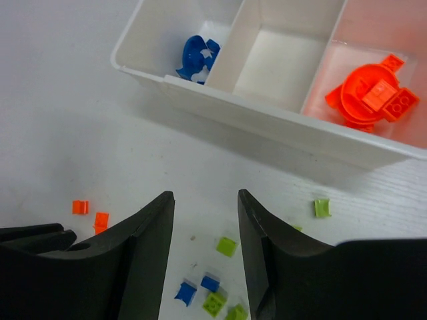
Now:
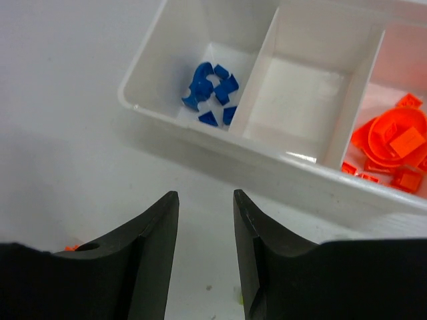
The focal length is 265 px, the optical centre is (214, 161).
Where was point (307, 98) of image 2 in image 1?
[291, 65]
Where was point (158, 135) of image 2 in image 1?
[156, 104]
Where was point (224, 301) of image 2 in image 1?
[206, 251]
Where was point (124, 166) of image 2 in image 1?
[127, 132]
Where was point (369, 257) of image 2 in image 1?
on the gripper
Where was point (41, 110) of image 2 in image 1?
[63, 87]
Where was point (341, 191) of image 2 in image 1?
[311, 144]
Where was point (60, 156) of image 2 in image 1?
[75, 125]
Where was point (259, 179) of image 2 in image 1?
[243, 140]
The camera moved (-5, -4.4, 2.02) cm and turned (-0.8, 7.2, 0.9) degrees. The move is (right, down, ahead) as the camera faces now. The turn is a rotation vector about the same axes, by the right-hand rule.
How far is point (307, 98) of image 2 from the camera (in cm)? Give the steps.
Match in image 1: (291, 65)
Lens distortion: small
Without the rotation = (291, 65) rotated by (0.8, -7.2, -0.9) degrees = (255, 63)
Parallax in x = 255 - 307 = -52 px
Pixels from centre = 255 - 214 = 41 px
Depth = (focal length * move right - pixels from centre * move ahead) / parallax = (265 * (-5) - 41 * 2.02) / (-52) = (-1325 - 82.82) / (-52) = -1407.82 / (-52) = 27.1 cm
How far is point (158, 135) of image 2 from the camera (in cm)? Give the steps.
Match in image 1: (156, 104)
Lens distortion: small
Without the rotation = (156, 104) rotated by (0.8, -7.2, -0.9) degrees = (119, 99)
Parallax in x = 119 - 158 = -39 px
Pixels from centre = 119 - 214 = -95 px
Depth = (focal length * move right - pixels from centre * move ahead) / parallax = (265 * (-5) - (-95) * 2.02) / (-39) = (-1325 - (-191.9)) / (-39) = -1133.1 / (-39) = 29.1 cm
